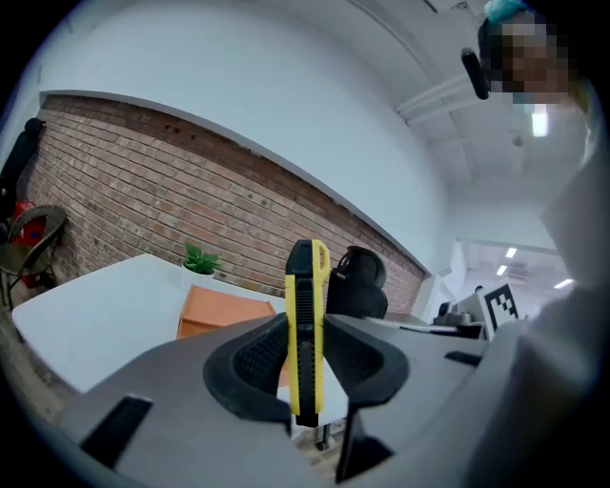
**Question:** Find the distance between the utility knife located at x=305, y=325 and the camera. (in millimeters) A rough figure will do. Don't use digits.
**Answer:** one hundred five millimetres

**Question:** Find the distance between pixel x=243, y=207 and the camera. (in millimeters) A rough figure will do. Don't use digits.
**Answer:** seven hundred fifty millimetres

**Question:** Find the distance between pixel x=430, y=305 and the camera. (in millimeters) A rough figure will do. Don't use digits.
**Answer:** one thousand eight hundred two millimetres

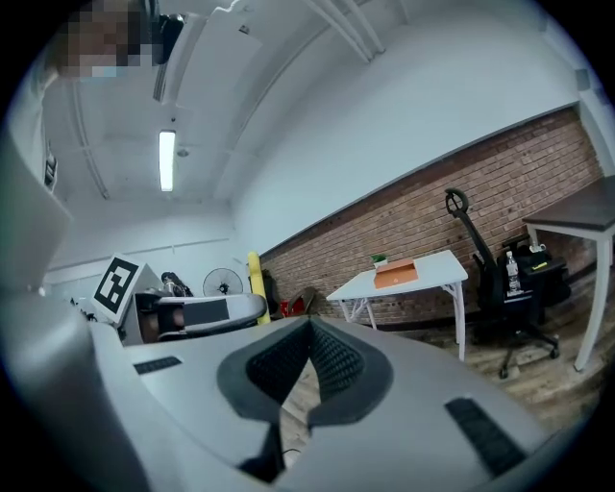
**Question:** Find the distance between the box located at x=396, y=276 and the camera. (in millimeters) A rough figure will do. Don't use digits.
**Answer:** seven hundred seven millimetres

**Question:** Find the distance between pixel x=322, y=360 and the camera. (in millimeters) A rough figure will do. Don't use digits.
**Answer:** eighty-one millimetres

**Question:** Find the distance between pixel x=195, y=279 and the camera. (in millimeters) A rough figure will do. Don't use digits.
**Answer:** two thousand five hundred thirty-seven millimetres

